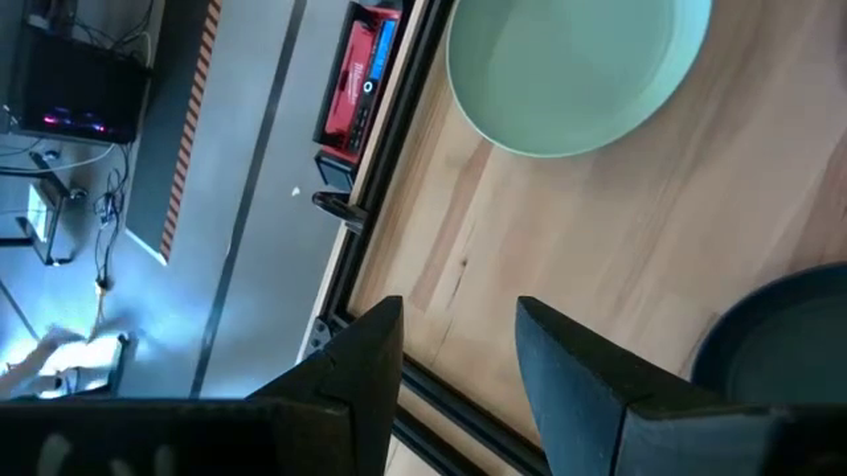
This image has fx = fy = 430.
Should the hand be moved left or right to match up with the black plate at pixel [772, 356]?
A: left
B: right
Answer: B
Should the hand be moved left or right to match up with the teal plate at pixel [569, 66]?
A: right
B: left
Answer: A
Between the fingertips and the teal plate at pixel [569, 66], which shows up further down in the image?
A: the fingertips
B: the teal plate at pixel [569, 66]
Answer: A
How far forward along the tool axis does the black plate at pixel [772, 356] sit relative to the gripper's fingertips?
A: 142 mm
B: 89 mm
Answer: A
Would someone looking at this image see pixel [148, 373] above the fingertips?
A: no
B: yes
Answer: A
